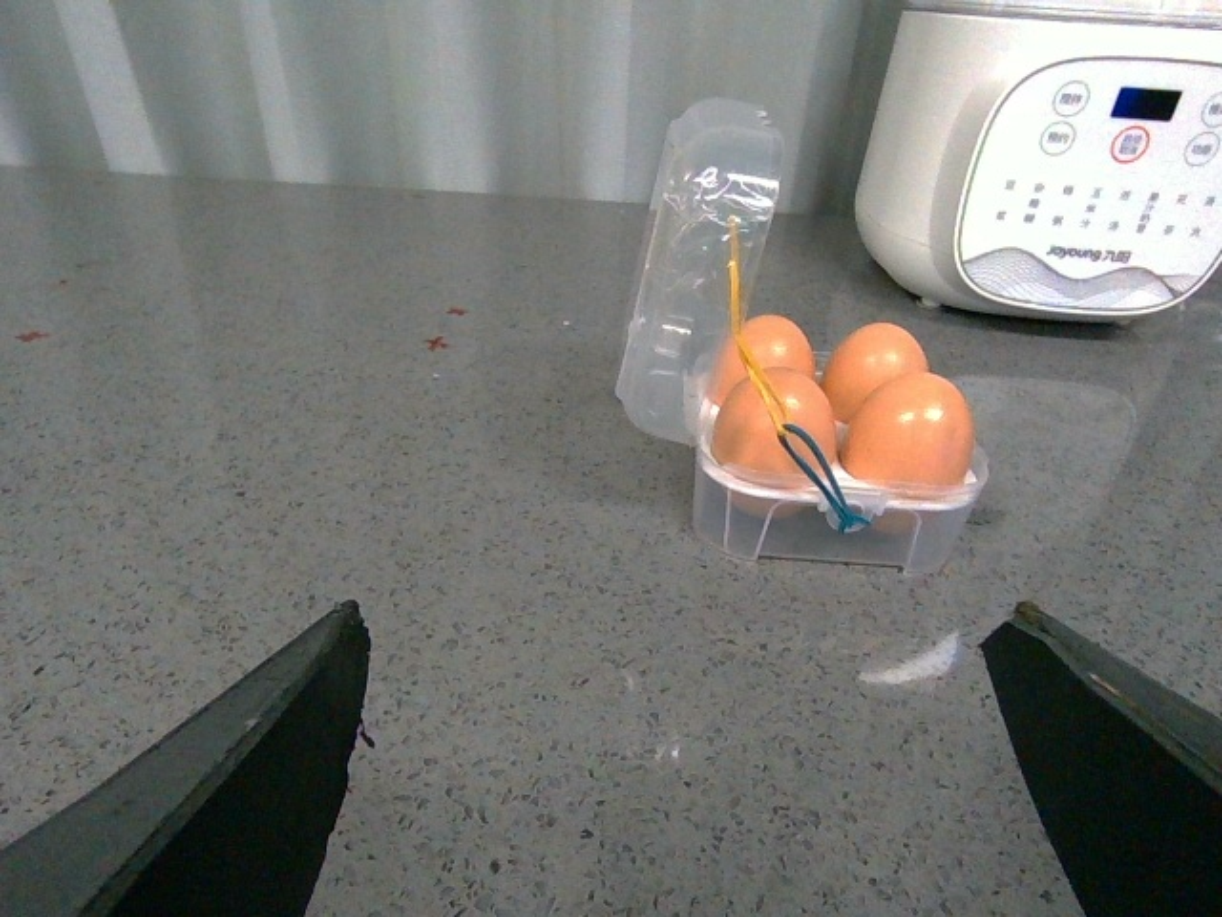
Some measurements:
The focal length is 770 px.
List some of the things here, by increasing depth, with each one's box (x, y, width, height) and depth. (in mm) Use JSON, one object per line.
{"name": "brown egg", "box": [840, 373, 136, 112], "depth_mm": 249}
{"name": "brown egg", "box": [710, 369, 126, 118], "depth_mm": 255}
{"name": "brown egg", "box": [706, 315, 109, 90], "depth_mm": 288}
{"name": "brown egg", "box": [821, 323, 107, 99], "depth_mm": 291}
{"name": "white Joyoung appliance", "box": [855, 0, 367, 321], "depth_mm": 409}

